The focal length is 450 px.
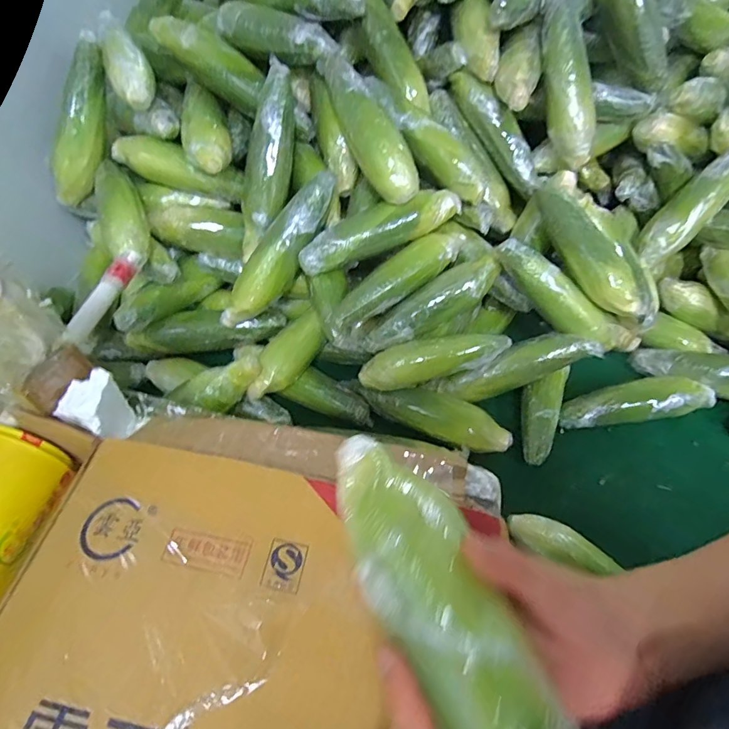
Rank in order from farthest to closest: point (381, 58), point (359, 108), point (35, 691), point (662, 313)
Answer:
1. point (662, 313)
2. point (381, 58)
3. point (359, 108)
4. point (35, 691)

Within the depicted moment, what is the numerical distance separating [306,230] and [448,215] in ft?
0.681

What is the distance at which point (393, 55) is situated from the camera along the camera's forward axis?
682 millimetres

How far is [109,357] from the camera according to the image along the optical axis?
729 millimetres

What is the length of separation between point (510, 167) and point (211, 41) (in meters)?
0.487

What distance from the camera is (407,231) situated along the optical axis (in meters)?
0.659

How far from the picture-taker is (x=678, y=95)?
71.6cm

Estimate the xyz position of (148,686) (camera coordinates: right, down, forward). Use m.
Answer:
(-0.129, 0.192, 0.270)

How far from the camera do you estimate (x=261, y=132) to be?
2.110 feet

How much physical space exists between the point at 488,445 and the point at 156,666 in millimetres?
469

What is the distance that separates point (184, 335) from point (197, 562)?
1.528 feet

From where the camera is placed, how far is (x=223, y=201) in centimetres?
74.3

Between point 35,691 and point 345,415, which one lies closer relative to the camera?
point 35,691

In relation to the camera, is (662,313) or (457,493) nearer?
(457,493)

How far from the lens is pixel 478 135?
71.4 cm

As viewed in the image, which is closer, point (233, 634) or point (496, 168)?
point (233, 634)

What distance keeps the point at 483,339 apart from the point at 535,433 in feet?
0.499

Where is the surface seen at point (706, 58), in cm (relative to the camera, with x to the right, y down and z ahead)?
(56.7, -50.8, 75.0)

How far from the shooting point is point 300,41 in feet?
2.114

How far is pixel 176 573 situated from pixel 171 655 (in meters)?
0.048

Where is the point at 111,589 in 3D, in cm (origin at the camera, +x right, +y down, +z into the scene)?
(-16.9, 15.0, 30.1)

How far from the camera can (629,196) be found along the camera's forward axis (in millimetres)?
719

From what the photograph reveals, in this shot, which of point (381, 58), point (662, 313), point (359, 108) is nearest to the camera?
point (359, 108)
